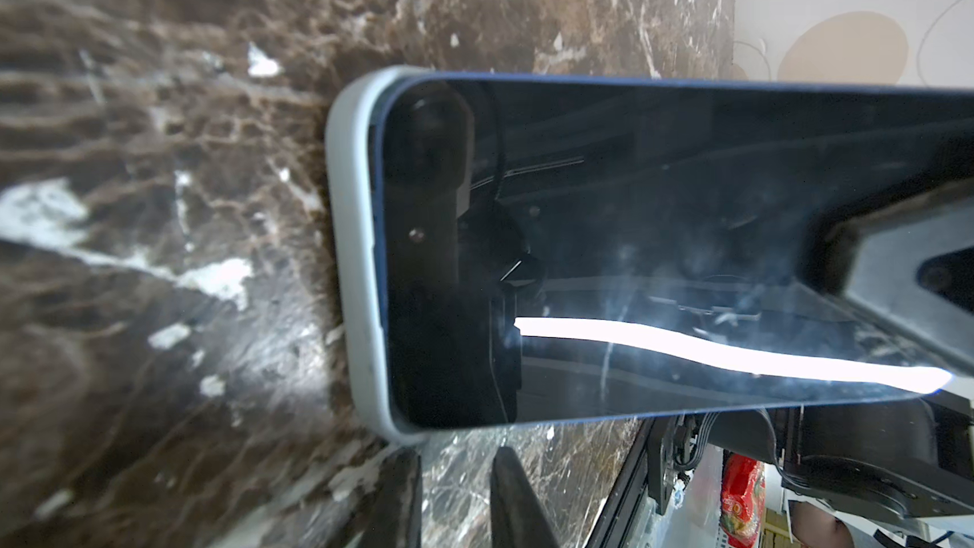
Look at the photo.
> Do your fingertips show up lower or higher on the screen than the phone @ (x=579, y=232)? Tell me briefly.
In the shot, the fingertips appear lower than the phone @ (x=579, y=232).
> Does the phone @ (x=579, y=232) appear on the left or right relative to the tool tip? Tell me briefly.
Right, that's it.
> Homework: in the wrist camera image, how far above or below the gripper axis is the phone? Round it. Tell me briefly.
6cm up in the wrist view.
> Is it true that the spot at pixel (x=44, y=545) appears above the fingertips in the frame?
No.
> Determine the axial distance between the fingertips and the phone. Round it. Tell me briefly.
Around 1cm to go.
